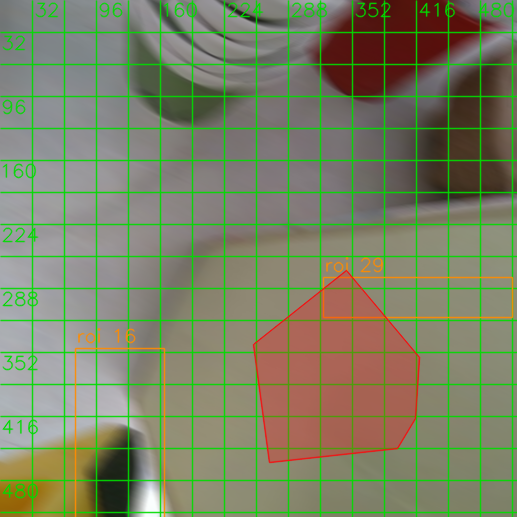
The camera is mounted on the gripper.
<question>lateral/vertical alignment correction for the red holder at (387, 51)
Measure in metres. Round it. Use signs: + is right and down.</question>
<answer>[0.08, -0.08]</answer>
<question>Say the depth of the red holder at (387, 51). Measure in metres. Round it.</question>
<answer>0.28</answer>
